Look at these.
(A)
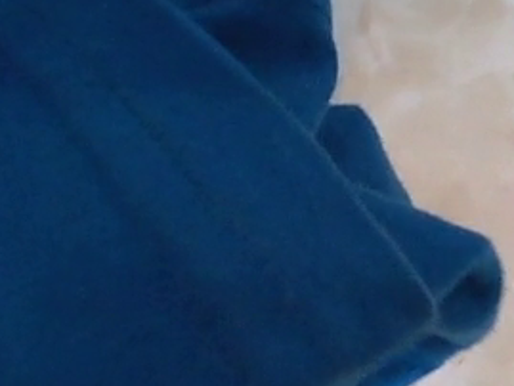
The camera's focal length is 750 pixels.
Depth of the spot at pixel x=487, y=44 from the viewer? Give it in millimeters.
about 264 mm
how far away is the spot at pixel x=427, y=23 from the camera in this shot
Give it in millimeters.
about 264 mm
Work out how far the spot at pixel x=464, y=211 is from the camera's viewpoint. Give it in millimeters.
about 255 mm
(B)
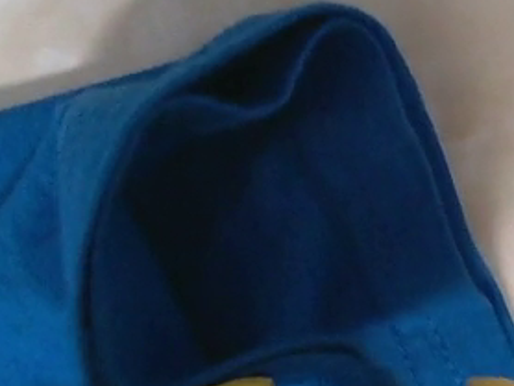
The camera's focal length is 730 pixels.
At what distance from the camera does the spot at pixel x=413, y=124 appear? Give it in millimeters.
about 115 mm
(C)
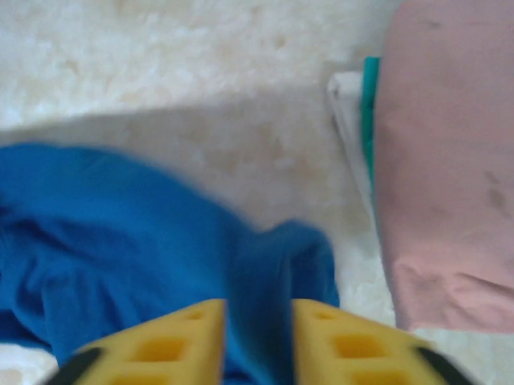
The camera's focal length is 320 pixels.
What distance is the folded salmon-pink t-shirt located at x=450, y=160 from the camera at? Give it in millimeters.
about 193 mm
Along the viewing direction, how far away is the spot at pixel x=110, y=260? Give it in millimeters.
about 251 mm
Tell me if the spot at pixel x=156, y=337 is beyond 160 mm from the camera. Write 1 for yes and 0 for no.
0
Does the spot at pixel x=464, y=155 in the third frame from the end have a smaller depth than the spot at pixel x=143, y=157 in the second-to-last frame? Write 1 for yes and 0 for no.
0
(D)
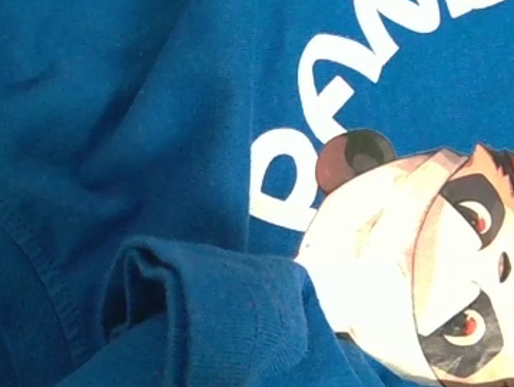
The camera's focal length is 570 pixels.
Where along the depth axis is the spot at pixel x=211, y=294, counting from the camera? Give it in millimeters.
about 89 mm
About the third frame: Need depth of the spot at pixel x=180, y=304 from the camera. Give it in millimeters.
about 239 mm
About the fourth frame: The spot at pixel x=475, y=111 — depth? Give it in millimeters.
about 179 mm
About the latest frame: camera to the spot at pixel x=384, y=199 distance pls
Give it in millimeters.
about 172 mm
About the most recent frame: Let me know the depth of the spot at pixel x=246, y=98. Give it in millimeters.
about 152 mm
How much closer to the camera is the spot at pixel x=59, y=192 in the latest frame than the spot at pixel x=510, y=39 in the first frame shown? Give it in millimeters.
117 mm
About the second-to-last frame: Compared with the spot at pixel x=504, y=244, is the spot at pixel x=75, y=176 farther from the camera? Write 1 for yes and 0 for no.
1
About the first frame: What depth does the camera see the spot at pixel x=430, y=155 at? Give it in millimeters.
about 257 mm
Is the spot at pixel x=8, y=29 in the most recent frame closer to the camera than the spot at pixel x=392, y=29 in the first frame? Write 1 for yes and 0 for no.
1
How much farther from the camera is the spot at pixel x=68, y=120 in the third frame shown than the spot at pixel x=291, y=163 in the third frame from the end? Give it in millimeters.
205 mm
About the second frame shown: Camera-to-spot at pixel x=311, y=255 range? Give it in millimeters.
about 117 mm
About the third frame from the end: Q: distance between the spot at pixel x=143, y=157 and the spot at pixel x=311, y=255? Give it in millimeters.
about 30 mm
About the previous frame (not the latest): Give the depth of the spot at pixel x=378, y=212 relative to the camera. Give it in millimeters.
about 201 mm
